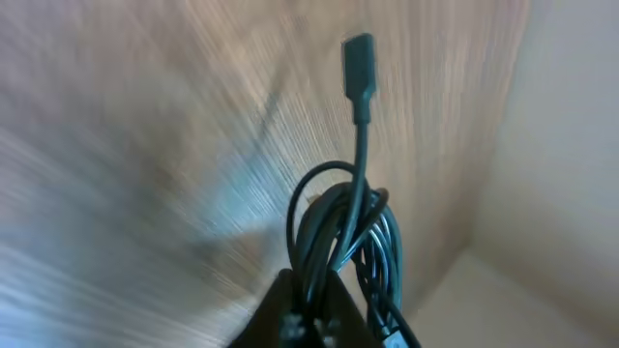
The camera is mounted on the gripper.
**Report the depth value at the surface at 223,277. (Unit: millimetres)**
It's about 241 millimetres away.

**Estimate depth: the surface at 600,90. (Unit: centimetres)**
It's roughly 39.7 centimetres from the lens.

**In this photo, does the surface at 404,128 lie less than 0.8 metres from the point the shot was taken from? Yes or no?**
Yes

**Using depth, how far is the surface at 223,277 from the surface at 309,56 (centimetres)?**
It's about 17.3 centimetres.

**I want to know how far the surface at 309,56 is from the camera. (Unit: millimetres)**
I'd say 195 millimetres.

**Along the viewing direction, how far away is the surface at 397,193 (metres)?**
It's roughly 0.387 metres from the lens.

